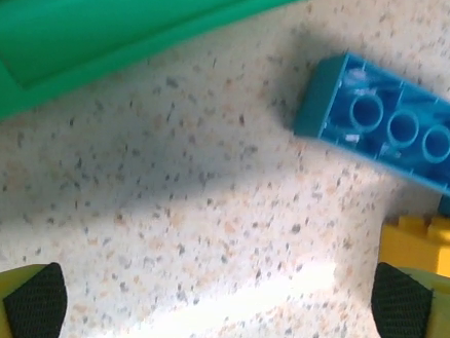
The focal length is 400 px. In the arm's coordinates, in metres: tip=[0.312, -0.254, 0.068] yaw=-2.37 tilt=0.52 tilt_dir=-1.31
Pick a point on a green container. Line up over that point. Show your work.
Green container: pixel (2, 33)
Where the gripper would land: (178, 230)
Gap right in the picture ≈ -0.047 m
Gap up in the picture ≈ 0.058 m
Picture right, in the arm's axes = (cos(yaw), sin(yaw)) = (cos(-2.37), sin(-2.37)) = (-0.717, -0.697)
Picture up, in the arm's axes = (-sin(yaw), cos(yaw)) = (0.697, -0.717)
Move = gap right · picture right + gap up · picture up = -0.047 · (-0.717, -0.697) + 0.058 · (0.697, -0.717) = (0.074, -0.009) m
Goal = tip + move = (0.312, -0.254) + (0.074, -0.009) = (0.386, -0.263) m
Distance to move = √(0.074² + (-0.009)²) = 0.075 m
Lined up already (within 0.02 m)? 0.075 ≥ 0.02, so no
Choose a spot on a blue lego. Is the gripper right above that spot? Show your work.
Blue lego: pixel (359, 107)
Where the gripper would land: (178, 230)
Gap right in the picture ≈ 0.061 m
Gap up in the picture ≈ 0.045 m
Picture right, in the arm's axes = (cos(yaw), sin(yaw)) = (cos(-2.37), sin(-2.37)) = (-0.717, -0.697)
Picture up, in the arm's axes = (-sin(yaw), cos(yaw)) = (0.697, -0.717)
Move = gap right · picture right + gap up · picture up = 0.061 · (-0.717, -0.697) + 0.045 · (0.697, -0.717) = (-0.012, -0.075) m
Goal = tip + move = (0.312, -0.254) + (-0.012, -0.075) = (0.300, -0.329) m
Distance to move = √((-0.012)² + (-0.075)²) = 0.076 m
Lined up (within 0.02 m)? 0.076 ≥ 0.02, so no
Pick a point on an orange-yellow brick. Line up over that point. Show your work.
Orange-yellow brick: pixel (417, 243)
Where the gripper would land: (178, 230)
Gap right in the picture ≈ 0.085 m
Gap up in the picture ≈ -0.004 m
Picture right, in the arm's axes = (cos(yaw), sin(yaw)) = (cos(-2.37), sin(-2.37)) = (-0.717, -0.697)
Picture up, in the arm's axes = (-sin(yaw), cos(yaw)) = (0.697, -0.717)
Move = gap right · picture right + gap up · picture up = 0.085 · (-0.717, -0.697) + (-0.004) · (0.697, -0.717) = (-0.064, -0.056) m
Goal = tip + move = (0.312, -0.254) + (-0.064, -0.056) = (0.248, -0.310) m
Distance to move = √((-0.064)² + (-0.056)²) = 0.085 m
Lined up already (within 0.02 m)? 0.085 ≥ 0.02, so no
